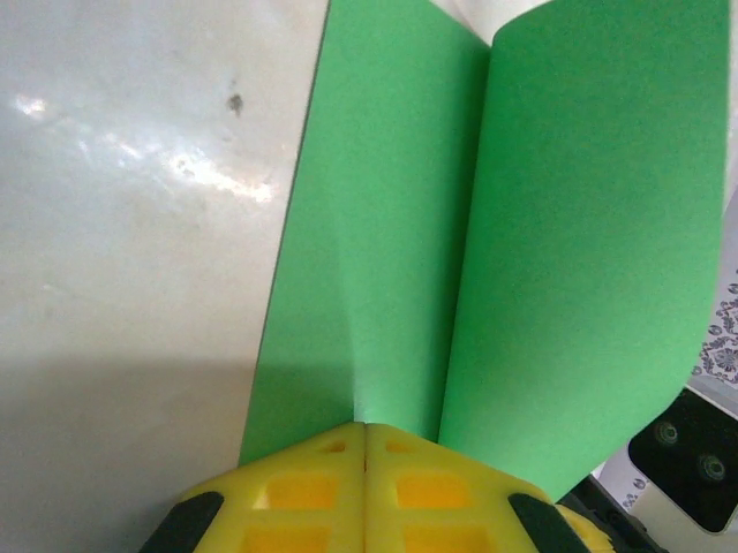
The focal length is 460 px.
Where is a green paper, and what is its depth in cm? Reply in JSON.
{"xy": [590, 264], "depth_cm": 7.3}
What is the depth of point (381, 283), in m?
0.080
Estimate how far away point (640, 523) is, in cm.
18.4
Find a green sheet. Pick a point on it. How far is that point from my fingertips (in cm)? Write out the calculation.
Where the fingertips would meet: at (365, 445), depth ≈ 9.4 cm
Green sheet: at (582, 294), depth ≈ 7.6 cm
Ahead = object depth - fingertip depth = 7.6 - 9.4 = -1.8 cm
Right of the fingertips ≈ 3.7 cm
Down from the fingertips ≈ -3.2 cm
Straight-line distance = √(ahead² + right² + down²) = √((-1.8)² + 3.7² + (-3.2)²) = 5.2 cm
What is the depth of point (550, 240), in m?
0.076
